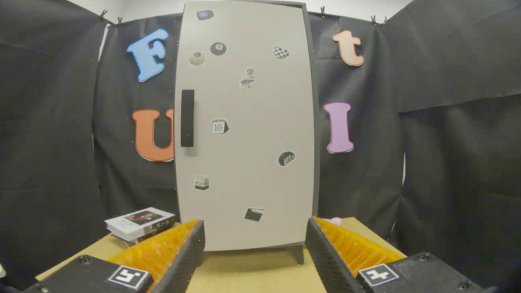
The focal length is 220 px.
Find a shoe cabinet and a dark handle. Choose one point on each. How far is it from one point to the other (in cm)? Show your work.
Shoe cabinet: pixel (245, 124), depth ≈ 50.9 cm
Dark handle: pixel (187, 118), depth ≈ 48.6 cm
Offset in the image plane ≈ 13.6 cm
Depth offset = 50.9 - 48.6 = 2.3 cm
Straight-line distance = sqrt(offset in the image plane^2 + depth offset^2) = sqrt(13.6^2 + 2.3^2) = 13.8 cm
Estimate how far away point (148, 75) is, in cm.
102.5
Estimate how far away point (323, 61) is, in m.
1.092
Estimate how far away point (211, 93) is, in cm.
49.7
